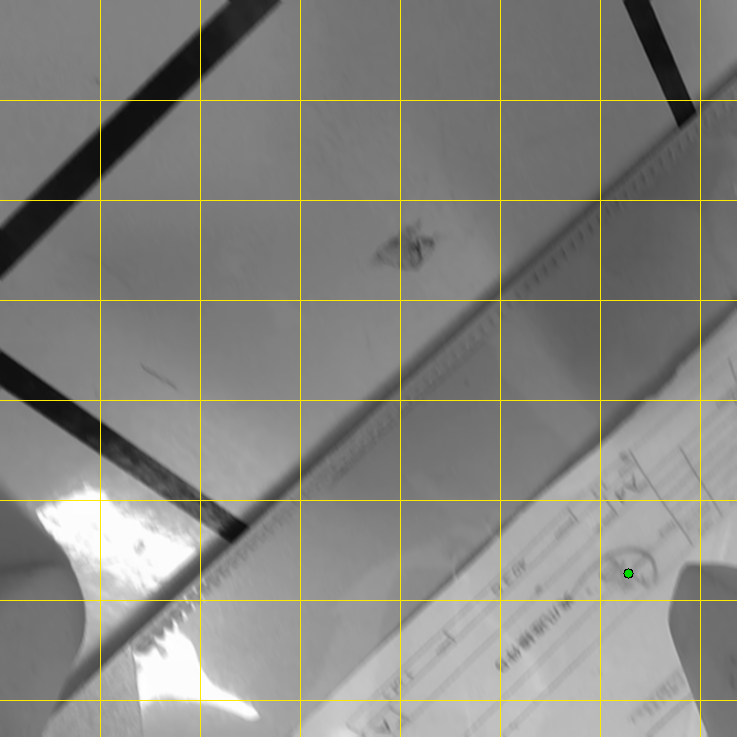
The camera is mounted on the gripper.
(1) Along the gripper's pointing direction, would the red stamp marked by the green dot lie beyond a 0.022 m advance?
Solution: Yes.
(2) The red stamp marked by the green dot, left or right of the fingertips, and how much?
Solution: 0.058 m right or so.
